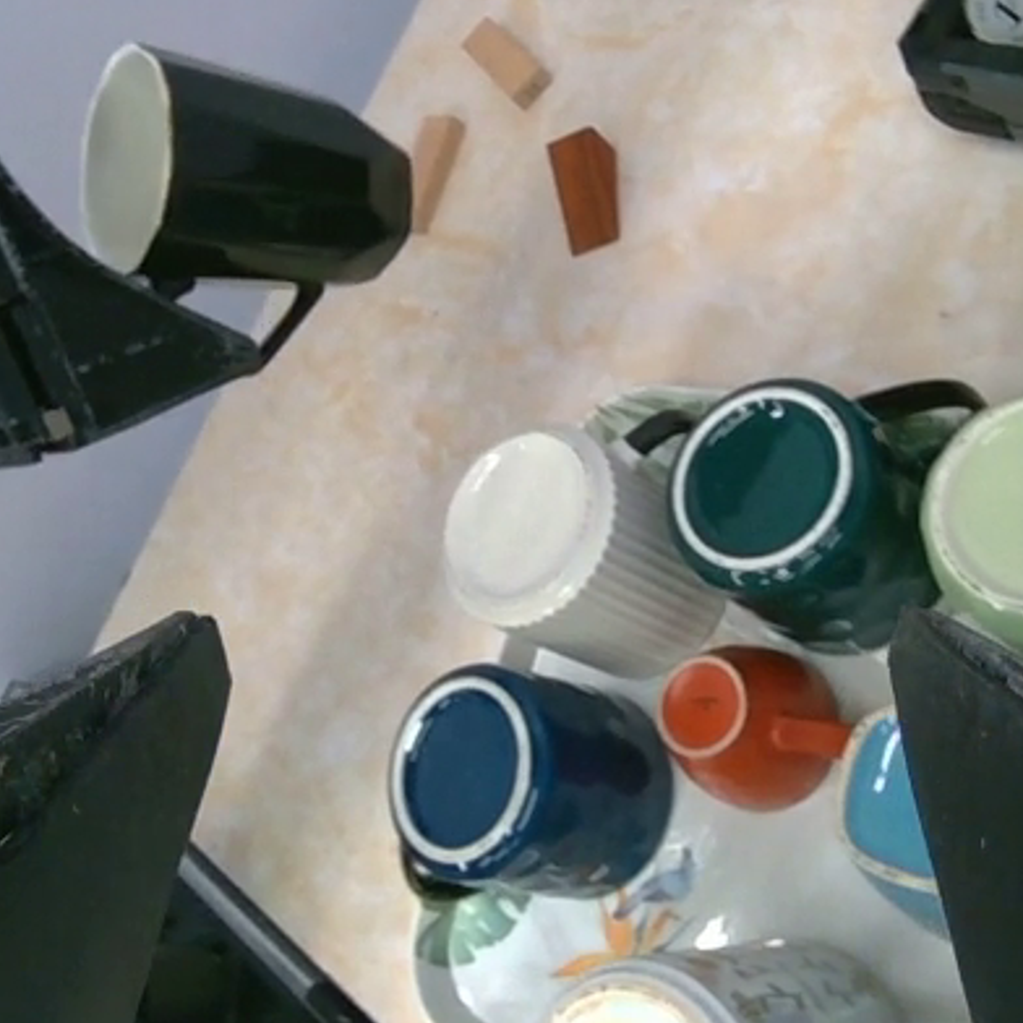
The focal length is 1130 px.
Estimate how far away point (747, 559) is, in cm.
39.0
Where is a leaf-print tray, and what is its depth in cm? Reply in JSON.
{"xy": [750, 875], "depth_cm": 44.2}
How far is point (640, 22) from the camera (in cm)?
64.9
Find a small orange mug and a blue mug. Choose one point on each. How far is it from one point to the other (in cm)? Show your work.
Small orange mug: pixel (750, 705), depth ~ 40.7 cm
Blue mug: pixel (533, 784), depth ~ 41.1 cm
Gap across the image ~ 8.4 cm
Depth gap = 41.1 - 40.7 = 0.4 cm
Distance = sqrt(gap across the image**2 + depth gap**2) = sqrt(8.4**2 + 0.4**2) = 8.4 cm
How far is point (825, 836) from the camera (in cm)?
43.1
